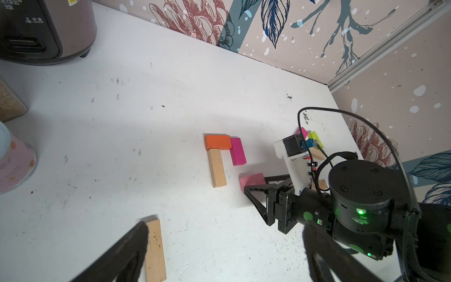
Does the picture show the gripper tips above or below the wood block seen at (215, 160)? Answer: Below.
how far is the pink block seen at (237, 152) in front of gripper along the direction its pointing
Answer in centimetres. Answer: 24.9cm.
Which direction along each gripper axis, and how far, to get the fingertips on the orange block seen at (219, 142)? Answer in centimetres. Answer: Left 1.0cm, down 8.1cm, forward 25.0cm.
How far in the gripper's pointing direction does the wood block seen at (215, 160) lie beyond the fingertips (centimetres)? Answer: 21.4cm.
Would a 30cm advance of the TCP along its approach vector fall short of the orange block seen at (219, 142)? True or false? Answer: False.
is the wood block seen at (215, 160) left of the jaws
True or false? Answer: True.
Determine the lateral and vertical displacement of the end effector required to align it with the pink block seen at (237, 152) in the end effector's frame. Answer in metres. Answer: Right 0.029m, down 0.104m.
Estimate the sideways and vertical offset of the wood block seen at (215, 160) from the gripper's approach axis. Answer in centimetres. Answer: Left 1.9cm, down 10.1cm.
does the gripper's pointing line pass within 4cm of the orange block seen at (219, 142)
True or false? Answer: False.
